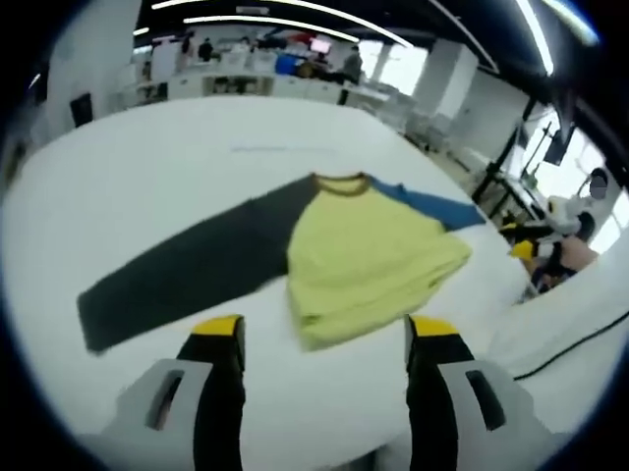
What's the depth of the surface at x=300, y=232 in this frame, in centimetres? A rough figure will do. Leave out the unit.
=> 30
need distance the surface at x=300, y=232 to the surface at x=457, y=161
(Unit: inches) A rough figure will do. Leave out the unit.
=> 206
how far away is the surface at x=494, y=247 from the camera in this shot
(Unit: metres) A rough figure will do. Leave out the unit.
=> 0.44
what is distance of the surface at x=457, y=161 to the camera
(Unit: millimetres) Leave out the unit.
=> 4056
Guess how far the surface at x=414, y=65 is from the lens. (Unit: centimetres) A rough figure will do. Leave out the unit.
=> 398
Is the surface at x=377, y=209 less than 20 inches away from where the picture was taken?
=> yes
